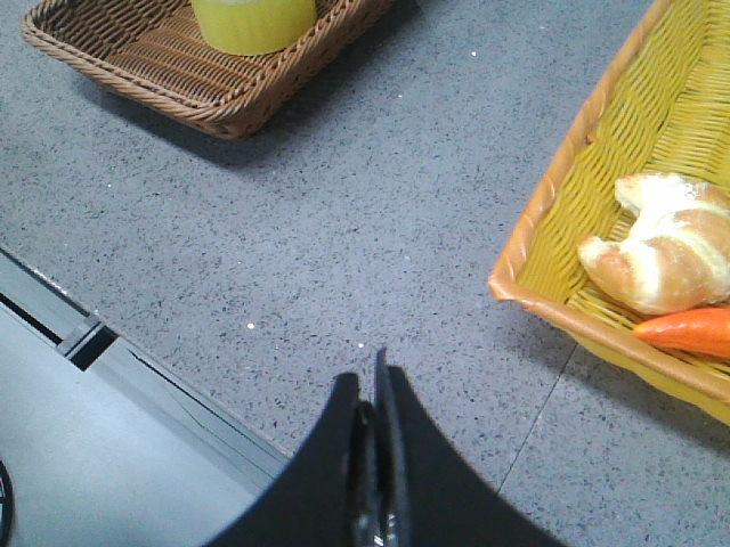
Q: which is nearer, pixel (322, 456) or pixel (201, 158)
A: pixel (322, 456)
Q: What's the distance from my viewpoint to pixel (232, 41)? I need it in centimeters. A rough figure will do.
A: 50
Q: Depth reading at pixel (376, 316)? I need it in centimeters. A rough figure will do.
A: 36
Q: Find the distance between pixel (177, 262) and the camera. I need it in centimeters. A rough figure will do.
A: 40
